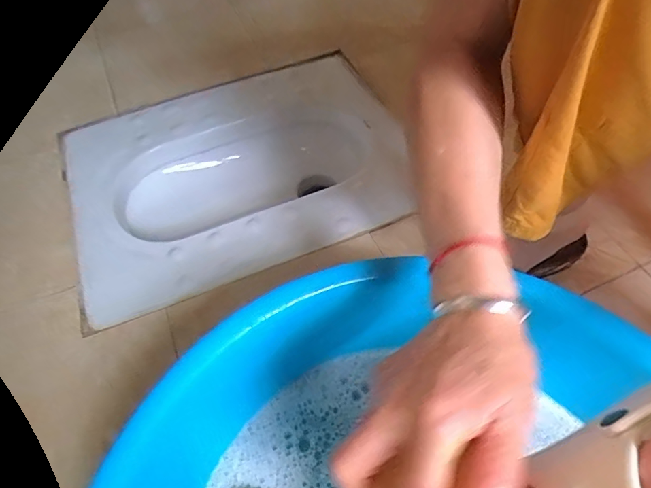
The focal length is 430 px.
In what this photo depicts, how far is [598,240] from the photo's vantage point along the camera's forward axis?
0.60 meters

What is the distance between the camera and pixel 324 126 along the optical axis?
2.787 feet

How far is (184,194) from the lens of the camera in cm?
79.6

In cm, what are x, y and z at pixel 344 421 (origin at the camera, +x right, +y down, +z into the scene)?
(1.9, 17.6, 43.0)

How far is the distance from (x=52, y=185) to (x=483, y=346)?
2.281 feet

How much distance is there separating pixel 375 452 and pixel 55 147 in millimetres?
737

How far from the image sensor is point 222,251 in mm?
627

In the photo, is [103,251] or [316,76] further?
[316,76]

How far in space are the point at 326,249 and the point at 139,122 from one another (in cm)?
41.6

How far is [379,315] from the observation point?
0.43m

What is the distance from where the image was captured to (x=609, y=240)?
0.60 metres

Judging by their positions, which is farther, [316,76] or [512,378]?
[316,76]

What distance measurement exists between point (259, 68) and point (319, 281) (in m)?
0.69

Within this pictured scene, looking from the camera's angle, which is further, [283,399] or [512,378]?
[283,399]

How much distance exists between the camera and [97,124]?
72.4cm

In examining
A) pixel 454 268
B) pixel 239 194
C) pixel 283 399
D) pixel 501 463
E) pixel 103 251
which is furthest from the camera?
pixel 239 194

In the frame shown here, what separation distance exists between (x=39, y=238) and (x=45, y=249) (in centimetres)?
2.0

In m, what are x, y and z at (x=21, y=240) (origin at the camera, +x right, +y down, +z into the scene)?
(-0.448, -0.005, 0.638)

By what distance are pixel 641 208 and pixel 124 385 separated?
2.415 feet

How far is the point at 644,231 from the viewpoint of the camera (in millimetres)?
609

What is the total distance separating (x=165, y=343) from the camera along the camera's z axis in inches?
21.55

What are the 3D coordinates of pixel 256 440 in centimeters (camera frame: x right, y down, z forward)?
(-6.7, 19.3, 42.4)

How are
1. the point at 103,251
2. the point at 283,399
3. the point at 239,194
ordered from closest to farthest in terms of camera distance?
the point at 283,399
the point at 103,251
the point at 239,194
